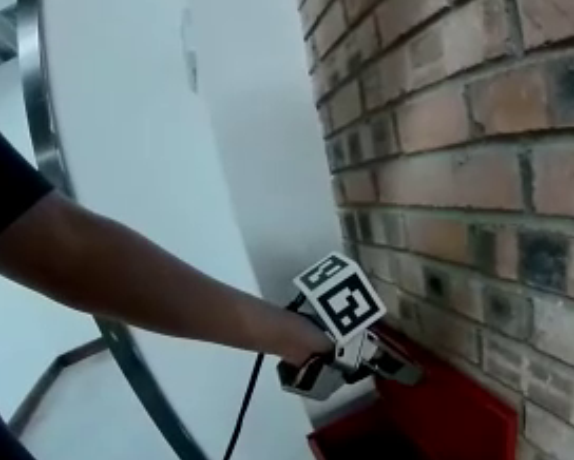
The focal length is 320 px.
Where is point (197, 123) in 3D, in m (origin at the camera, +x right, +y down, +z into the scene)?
(-0.193, -0.227, 0.725)

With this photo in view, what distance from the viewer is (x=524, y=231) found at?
0.209 meters

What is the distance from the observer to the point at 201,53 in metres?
0.574

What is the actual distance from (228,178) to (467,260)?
1.452ft

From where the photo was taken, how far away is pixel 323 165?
609 millimetres

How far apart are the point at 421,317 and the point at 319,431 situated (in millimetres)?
342

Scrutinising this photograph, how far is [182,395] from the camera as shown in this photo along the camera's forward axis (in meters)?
0.762

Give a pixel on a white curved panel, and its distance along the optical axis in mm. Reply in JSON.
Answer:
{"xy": [178, 106], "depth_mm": 718}

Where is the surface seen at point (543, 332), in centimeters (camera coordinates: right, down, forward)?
(20.8, 7.6, 19.7)

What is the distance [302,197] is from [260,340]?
0.339 meters

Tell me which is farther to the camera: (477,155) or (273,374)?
(273,374)

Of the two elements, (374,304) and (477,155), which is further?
(374,304)

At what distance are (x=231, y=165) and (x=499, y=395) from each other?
0.553m

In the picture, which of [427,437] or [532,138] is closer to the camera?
[532,138]

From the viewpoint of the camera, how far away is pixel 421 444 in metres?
0.454

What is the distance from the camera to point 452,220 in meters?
0.296

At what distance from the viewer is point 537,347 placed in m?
0.205

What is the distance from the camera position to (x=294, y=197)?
2.018ft

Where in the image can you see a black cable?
(239,420)
